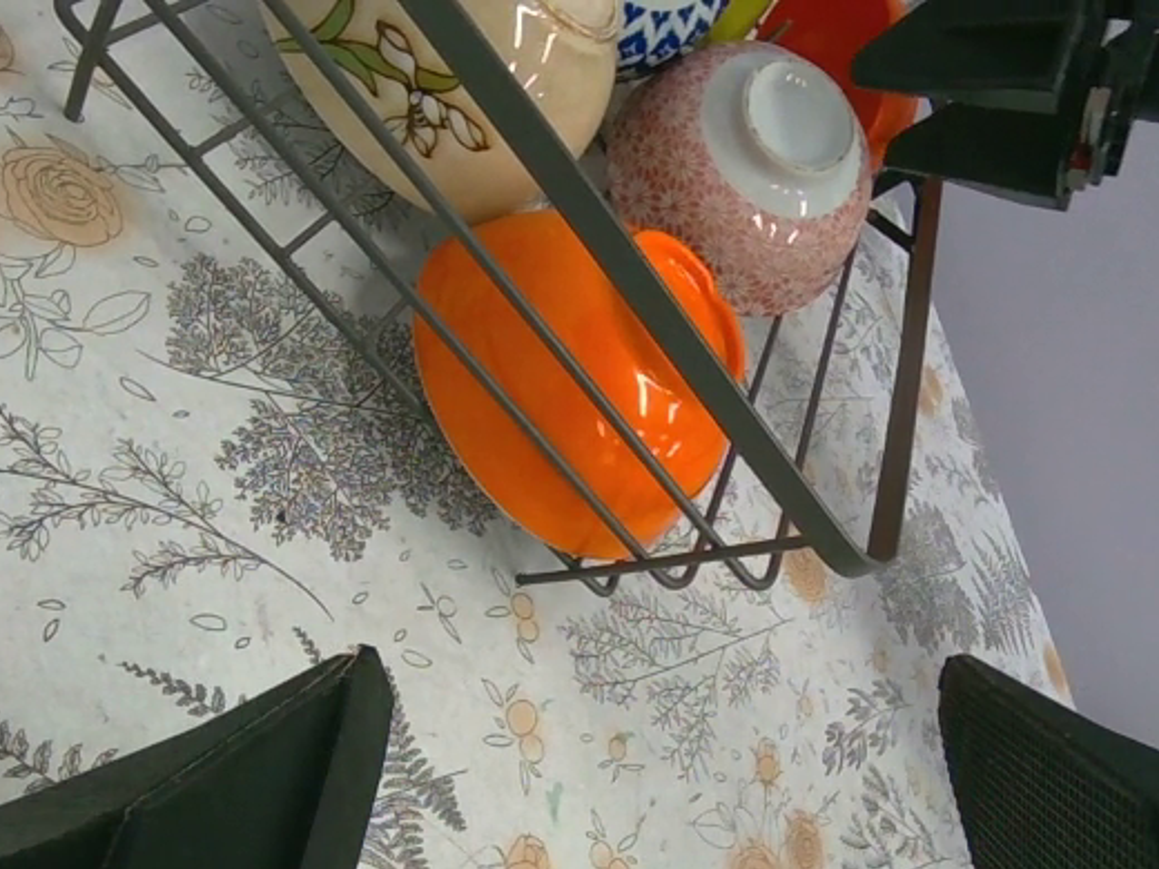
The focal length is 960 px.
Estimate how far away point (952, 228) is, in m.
0.853
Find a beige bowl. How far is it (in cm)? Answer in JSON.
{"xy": [397, 65], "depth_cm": 26.2}
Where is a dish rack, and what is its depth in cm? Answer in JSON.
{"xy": [812, 529], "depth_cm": 23.8}
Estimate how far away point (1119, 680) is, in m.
0.806
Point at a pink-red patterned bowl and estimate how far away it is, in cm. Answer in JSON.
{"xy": [738, 168], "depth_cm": 35.7}
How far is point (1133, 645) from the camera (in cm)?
79.8
